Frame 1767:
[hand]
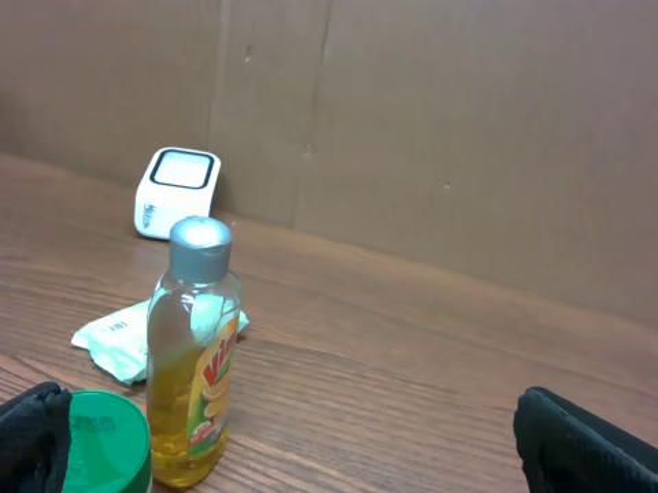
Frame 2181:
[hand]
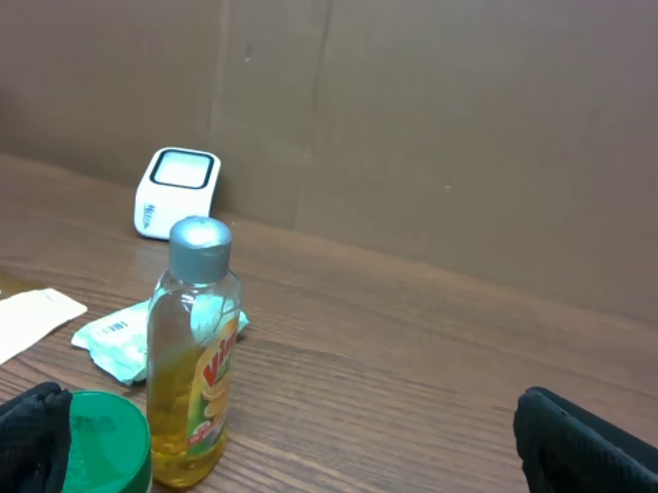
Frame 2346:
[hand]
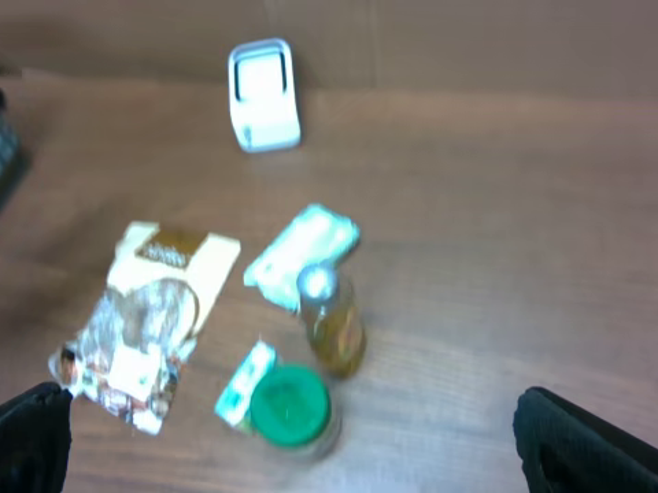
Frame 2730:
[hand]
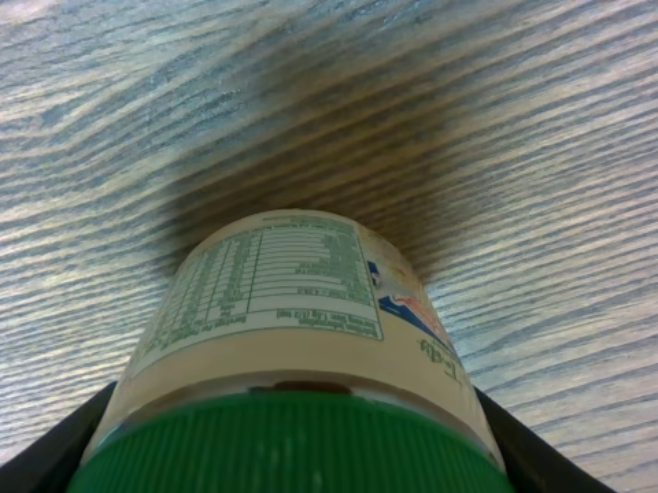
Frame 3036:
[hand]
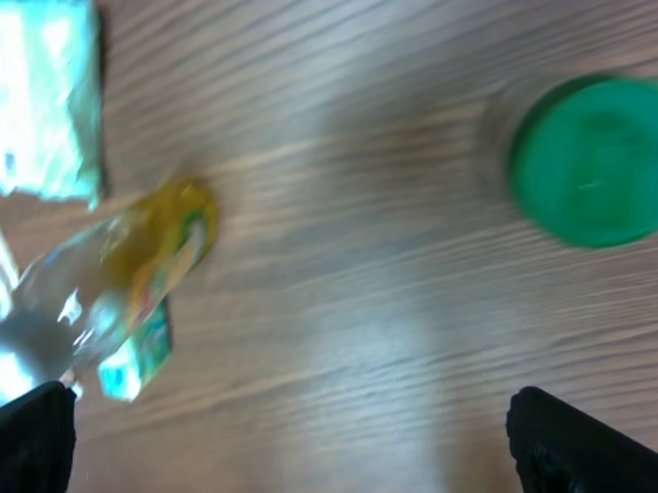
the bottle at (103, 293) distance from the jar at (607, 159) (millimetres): 196
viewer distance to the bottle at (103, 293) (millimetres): 169
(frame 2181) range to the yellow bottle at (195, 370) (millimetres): 229
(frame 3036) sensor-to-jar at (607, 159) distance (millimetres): 167
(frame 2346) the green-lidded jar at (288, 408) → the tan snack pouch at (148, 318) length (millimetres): 217
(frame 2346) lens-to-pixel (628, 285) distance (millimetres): 457
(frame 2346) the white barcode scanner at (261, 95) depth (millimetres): 589
